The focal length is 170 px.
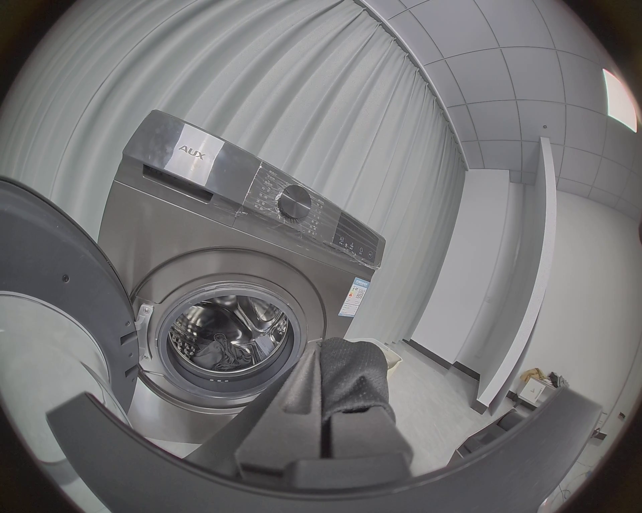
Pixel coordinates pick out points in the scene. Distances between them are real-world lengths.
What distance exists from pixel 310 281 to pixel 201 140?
32.8cm

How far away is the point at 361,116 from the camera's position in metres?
0.927

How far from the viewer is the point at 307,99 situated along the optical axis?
28.80 inches

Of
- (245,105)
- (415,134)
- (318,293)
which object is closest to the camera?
(318,293)

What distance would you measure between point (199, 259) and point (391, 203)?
1.302m

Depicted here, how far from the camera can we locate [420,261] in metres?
1.699

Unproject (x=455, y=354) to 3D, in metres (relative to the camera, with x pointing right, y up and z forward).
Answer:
(1.734, -1.264, 1.669)

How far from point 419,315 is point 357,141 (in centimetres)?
220.5

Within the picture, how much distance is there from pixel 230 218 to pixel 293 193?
113mm

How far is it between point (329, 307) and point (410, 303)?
5.929 feet

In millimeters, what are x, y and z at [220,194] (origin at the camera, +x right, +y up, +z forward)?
(-150, 92, 229)

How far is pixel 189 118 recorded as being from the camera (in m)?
0.488

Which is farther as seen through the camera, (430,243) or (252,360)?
(430,243)

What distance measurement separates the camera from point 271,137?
72.9 centimetres

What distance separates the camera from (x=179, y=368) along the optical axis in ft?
0.921

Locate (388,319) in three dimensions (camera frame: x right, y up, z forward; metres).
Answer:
(0.691, -0.658, 1.645)

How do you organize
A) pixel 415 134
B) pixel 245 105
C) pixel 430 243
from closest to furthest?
1. pixel 245 105
2. pixel 415 134
3. pixel 430 243

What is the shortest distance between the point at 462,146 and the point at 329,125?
2.427 meters

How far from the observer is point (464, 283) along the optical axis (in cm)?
185.4

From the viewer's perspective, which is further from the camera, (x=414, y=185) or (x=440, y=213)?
(x=440, y=213)

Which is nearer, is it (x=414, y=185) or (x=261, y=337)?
(x=261, y=337)

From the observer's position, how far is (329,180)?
92.6 centimetres

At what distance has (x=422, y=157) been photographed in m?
1.353
